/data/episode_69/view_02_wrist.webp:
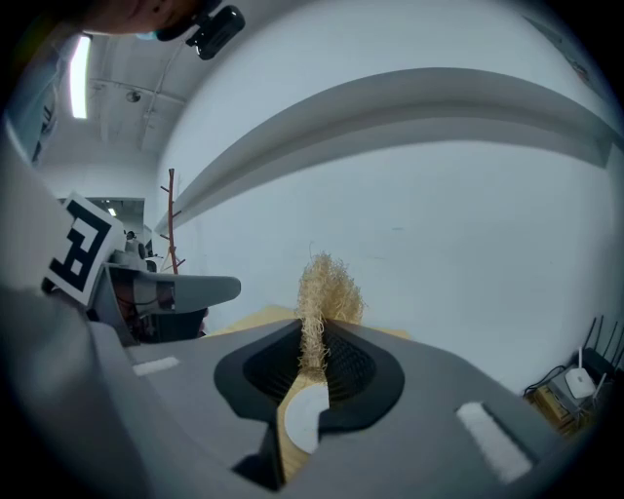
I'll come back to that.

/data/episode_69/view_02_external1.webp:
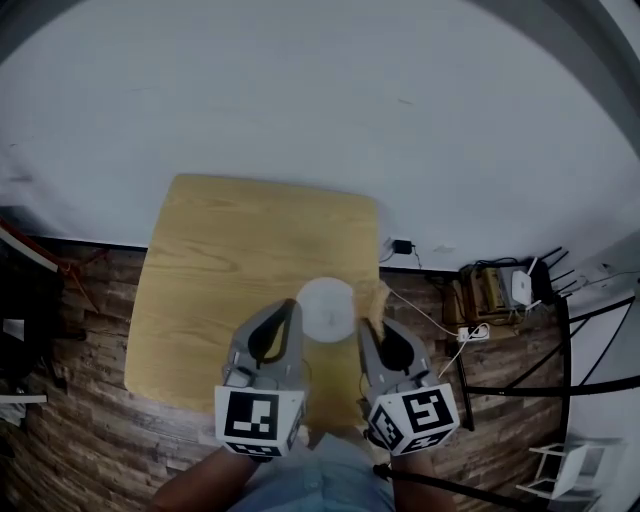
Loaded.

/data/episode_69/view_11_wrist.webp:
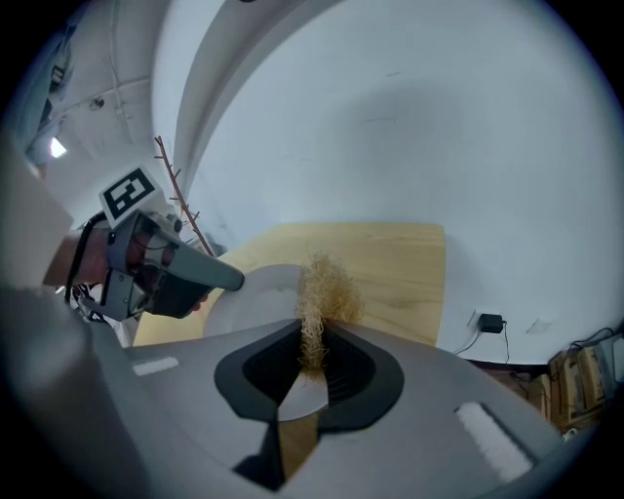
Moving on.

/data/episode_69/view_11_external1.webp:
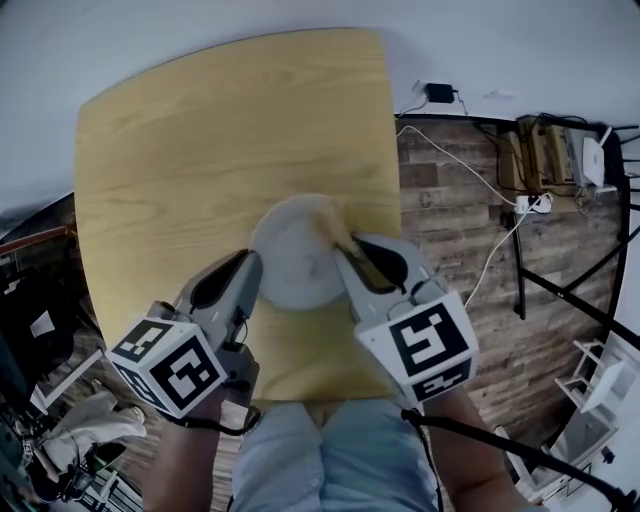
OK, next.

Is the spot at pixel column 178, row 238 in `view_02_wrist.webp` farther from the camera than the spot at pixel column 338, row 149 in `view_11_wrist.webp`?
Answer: yes
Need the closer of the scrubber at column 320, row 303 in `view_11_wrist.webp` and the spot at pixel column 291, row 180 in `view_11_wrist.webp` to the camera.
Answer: scrubber at column 320, row 303 in `view_11_wrist.webp`
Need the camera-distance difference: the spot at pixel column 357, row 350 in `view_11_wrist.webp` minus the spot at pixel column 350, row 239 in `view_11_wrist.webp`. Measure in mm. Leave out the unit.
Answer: -252
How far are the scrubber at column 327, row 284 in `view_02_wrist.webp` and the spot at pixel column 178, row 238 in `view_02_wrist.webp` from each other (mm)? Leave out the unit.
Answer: 1998
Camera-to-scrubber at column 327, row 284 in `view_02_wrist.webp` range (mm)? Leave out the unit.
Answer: 115
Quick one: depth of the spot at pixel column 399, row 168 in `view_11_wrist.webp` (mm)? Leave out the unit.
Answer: 257
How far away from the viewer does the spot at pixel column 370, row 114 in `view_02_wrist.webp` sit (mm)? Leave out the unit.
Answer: 376
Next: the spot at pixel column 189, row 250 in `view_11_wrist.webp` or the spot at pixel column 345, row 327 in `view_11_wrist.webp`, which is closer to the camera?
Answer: spot at pixel column 345, row 327 in `view_11_wrist.webp`
